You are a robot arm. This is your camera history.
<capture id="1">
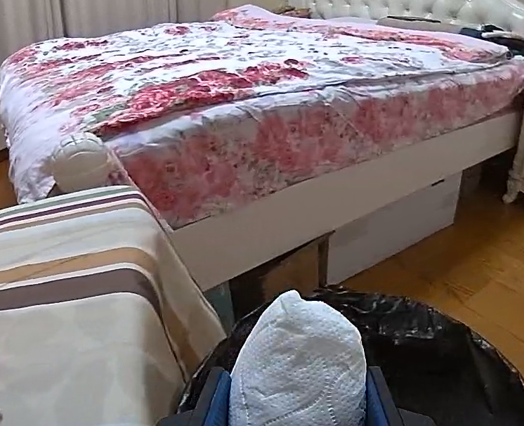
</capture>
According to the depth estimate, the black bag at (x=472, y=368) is 30.5 cm from the camera.
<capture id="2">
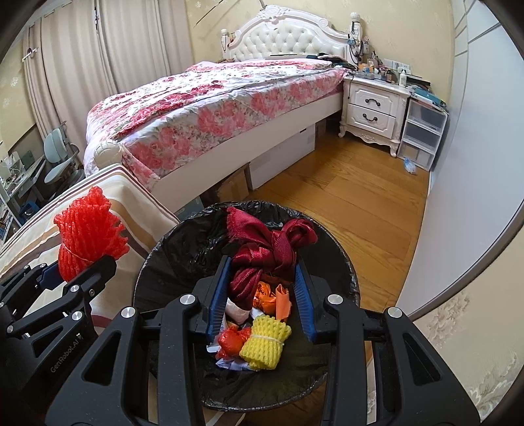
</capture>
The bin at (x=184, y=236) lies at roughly 27.3 cm from the camera.
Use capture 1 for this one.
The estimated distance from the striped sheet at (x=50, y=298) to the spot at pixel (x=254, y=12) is 236.8 cm.
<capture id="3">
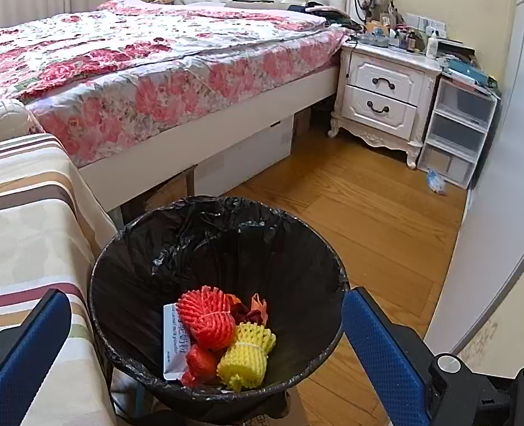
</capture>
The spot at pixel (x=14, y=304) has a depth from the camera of 20.0 cm.
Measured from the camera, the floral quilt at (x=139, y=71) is 77.5 cm away.
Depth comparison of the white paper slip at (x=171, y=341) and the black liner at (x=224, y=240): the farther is the black liner.
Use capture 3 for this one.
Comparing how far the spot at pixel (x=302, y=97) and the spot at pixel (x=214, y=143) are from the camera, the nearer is the spot at pixel (x=214, y=143).
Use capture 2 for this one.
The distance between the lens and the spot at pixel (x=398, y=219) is 90.1 cm.
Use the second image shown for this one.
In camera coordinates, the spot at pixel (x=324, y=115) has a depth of 128.5 cm.
